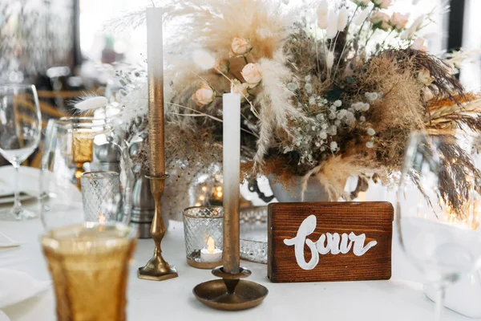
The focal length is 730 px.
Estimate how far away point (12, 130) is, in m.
1.176
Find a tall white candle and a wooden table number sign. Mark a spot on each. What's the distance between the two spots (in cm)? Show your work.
Tall white candle: pixel (231, 180), depth ≈ 83.8 cm
Wooden table number sign: pixel (330, 241), depth ≈ 94.3 cm
Difference in the image plane ≈ 15.1 cm
Depth difference = 94.3 - 83.8 = 10.5 cm
Total distance = √(difference in the image plane² + depth difference²) = √(15.1² + 10.5²) = 18.4 cm
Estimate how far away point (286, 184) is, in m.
1.036
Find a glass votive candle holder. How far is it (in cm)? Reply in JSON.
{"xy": [204, 236], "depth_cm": 100.6}
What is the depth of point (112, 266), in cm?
61.3
